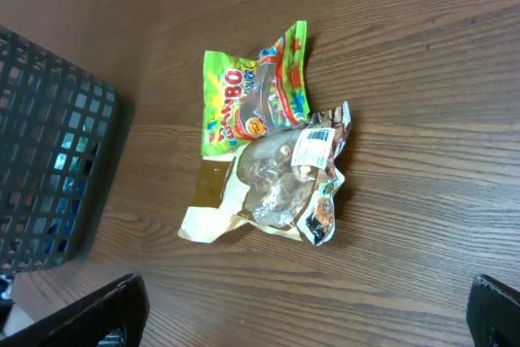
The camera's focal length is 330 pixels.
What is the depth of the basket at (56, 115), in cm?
55.6
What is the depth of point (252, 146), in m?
0.417
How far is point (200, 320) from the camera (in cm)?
42.6
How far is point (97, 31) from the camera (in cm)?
86.9
